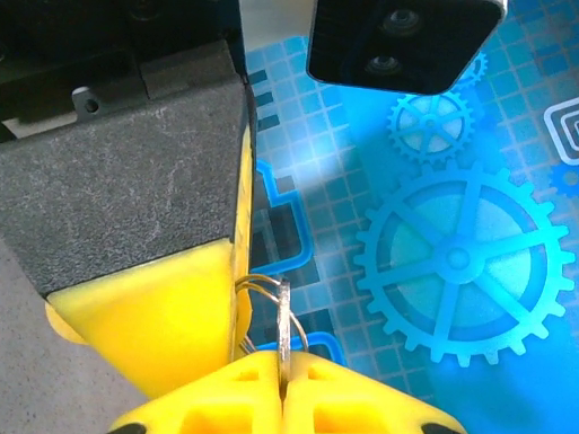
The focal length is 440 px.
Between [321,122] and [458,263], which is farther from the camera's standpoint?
[321,122]

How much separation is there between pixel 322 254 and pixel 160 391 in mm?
596

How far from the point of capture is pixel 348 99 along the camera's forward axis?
2.339ft

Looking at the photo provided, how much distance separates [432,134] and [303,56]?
0.252 meters

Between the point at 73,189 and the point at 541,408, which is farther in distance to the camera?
the point at 541,408

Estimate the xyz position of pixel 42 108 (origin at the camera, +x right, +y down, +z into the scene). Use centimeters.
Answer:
(-5.8, -2.5, 10.0)

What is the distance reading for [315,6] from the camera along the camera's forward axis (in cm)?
10.0

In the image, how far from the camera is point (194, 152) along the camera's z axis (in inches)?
3.33

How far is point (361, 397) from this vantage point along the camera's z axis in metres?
0.072

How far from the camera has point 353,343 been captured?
0.649 metres

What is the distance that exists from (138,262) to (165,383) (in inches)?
1.12

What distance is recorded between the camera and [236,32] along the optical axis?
98 millimetres

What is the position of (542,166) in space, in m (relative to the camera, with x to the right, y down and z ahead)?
(0.358, -0.072, 0.634)

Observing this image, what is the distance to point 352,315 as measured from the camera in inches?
25.87

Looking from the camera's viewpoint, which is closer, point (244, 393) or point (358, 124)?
point (244, 393)

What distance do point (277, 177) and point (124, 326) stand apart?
642mm

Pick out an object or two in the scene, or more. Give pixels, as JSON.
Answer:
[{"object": "key", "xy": [283, 319]}]

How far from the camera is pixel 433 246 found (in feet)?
2.129
